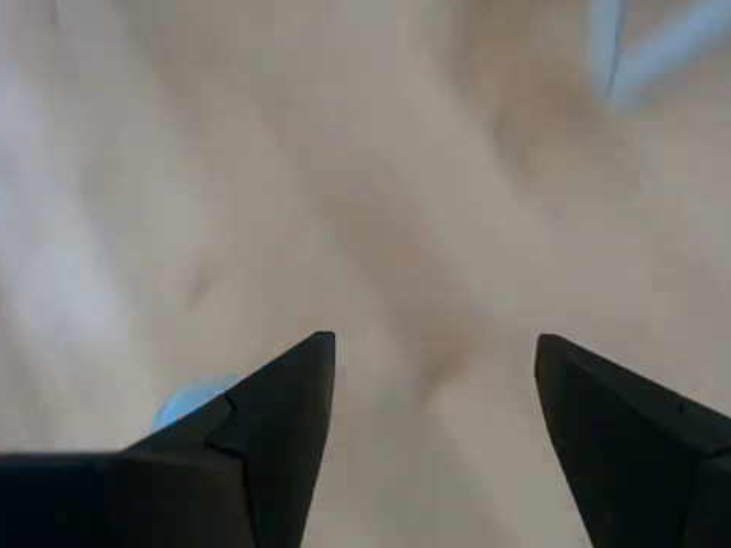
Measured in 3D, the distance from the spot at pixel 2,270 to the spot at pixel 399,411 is 307 mm.
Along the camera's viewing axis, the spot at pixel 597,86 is 217 mm out.
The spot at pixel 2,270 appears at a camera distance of 362 mm.
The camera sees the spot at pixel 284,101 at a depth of 283 mm.
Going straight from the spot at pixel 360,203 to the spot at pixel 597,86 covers 125 mm.
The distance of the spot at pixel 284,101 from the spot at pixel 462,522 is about 238 mm.
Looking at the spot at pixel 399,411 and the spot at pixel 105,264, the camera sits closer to the spot at pixel 399,411.
